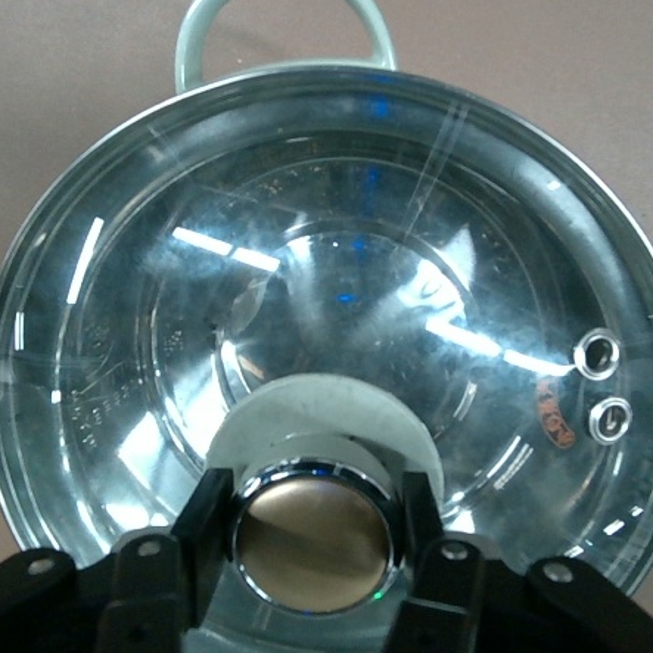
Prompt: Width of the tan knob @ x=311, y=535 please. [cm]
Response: 3.7 cm, roughly.

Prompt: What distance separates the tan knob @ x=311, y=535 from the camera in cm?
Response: Maybe 13.4 cm.

